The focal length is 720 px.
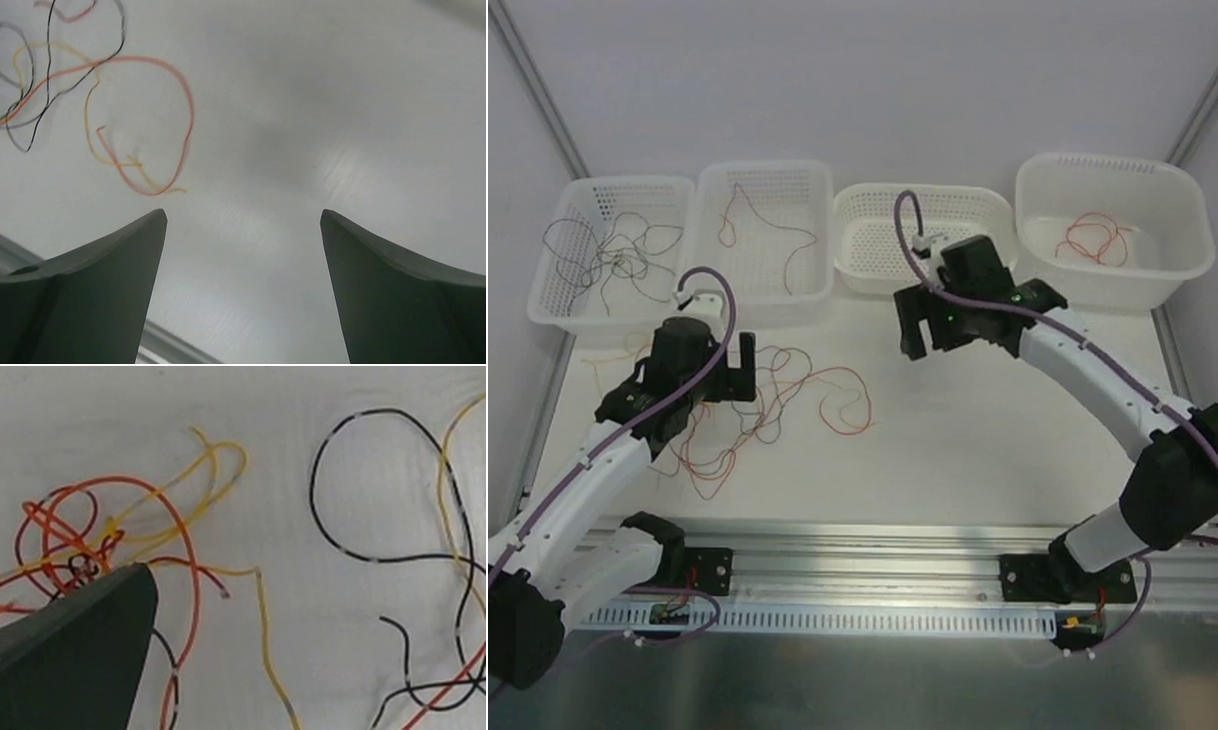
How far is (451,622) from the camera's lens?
27.2 centimetres

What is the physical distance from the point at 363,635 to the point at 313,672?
0.024 meters

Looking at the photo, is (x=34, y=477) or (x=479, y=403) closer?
(x=479, y=403)

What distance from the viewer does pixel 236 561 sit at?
0.924ft

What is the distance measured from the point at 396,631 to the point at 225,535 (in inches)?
2.97

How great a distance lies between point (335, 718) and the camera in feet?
0.921

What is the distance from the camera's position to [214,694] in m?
0.286

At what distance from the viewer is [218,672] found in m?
0.285

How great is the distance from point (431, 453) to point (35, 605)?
0.162 m

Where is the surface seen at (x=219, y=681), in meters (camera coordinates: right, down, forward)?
(-0.009, 0.051, 0.285)

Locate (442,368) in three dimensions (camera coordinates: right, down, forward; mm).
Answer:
(75, -68, 266)

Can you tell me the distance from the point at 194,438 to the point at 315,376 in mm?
52

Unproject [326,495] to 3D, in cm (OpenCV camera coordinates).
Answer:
(3.1, -2.0, 27.5)

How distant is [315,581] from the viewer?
27.8 centimetres

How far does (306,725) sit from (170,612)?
68mm

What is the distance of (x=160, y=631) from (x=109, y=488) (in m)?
0.058

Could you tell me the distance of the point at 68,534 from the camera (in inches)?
11.35

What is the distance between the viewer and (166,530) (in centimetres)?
28.4

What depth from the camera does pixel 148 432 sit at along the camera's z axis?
28.3 centimetres
